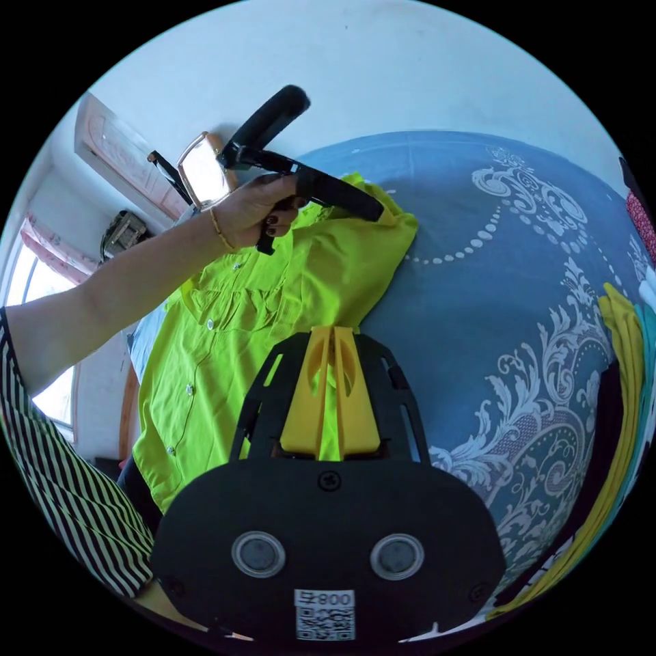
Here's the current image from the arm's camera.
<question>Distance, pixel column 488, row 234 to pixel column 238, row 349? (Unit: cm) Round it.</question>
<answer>34 centimetres.</answer>
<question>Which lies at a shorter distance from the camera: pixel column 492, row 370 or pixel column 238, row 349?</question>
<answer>Pixel column 492, row 370.</answer>
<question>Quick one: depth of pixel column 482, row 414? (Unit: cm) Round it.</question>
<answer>11 centimetres.</answer>
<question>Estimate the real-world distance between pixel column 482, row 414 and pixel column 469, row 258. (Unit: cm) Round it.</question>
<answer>15 centimetres.</answer>
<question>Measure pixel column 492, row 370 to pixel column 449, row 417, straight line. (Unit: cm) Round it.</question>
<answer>5 centimetres.</answer>
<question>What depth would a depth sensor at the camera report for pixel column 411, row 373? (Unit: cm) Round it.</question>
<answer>15 centimetres.</answer>
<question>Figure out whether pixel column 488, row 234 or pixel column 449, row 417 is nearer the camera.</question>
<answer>Pixel column 449, row 417.</answer>
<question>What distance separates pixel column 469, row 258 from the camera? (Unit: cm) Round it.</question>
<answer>16 centimetres.</answer>
